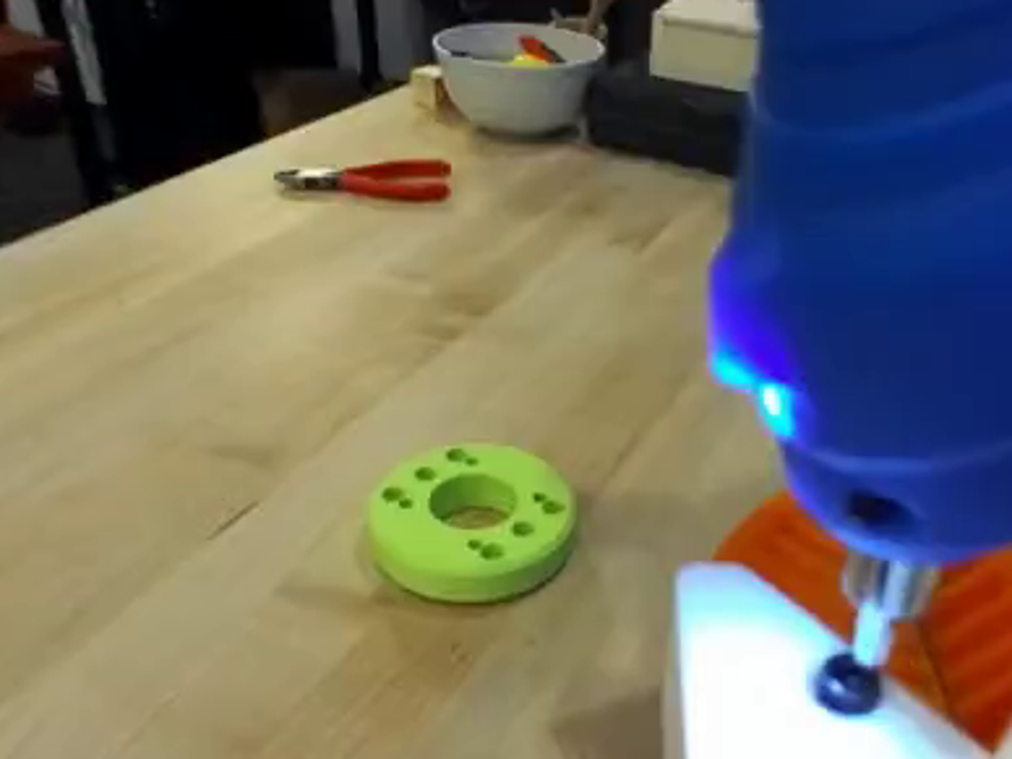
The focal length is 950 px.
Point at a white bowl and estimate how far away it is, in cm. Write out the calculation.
Location: (515, 82)
Edge pixels: (442, 75), (588, 83)
Size in the image = √((588 - 442)² + (83 - 75)²) = 146 px
Real size ≈ 12.6 cm
Depth = focal length · real size / size in the image = 950 · 12.6 / 146 = 82.0 cm
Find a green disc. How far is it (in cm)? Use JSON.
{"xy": [470, 520], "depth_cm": 42.6}
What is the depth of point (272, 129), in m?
2.523
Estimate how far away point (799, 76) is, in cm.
9.6
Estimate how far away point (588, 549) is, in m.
0.420
